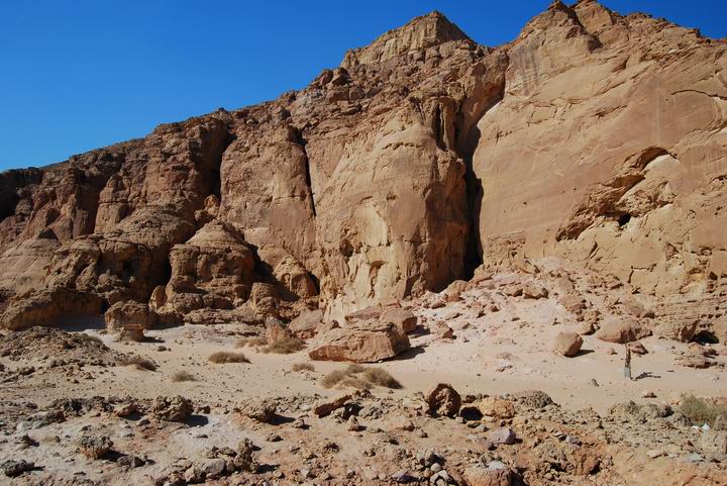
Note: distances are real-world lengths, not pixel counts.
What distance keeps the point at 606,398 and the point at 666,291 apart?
7.33m

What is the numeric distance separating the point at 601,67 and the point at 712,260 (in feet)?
29.5

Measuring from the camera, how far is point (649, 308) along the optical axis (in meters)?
15.8

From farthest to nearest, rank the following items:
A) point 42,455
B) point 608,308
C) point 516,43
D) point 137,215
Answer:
point 137,215, point 516,43, point 608,308, point 42,455

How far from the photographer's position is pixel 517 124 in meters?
22.7

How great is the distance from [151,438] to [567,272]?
49.4 ft

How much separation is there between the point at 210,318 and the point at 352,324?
1004 centimetres

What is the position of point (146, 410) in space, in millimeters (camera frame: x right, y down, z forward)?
(-3343, 2587, 8062)

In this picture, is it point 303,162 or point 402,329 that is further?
point 303,162

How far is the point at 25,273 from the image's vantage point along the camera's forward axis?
33781 millimetres

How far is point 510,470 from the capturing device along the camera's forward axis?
6.45m

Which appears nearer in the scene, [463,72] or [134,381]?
[134,381]

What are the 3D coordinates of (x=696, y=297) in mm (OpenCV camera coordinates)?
(9668, 1584, 15180)

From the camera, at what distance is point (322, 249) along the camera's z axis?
2658 centimetres

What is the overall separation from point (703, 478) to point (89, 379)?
11432mm

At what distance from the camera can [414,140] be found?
2375cm

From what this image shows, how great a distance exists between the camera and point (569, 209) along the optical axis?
1922 cm

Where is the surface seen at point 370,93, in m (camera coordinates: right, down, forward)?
(0.48, -10.86, 37.97)

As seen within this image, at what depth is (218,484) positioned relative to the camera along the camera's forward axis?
5.90 metres

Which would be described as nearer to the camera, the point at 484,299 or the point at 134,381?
the point at 134,381

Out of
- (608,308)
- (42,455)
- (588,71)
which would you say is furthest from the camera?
(588,71)

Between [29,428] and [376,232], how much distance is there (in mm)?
17491

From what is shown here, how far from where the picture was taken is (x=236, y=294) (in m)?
27.7
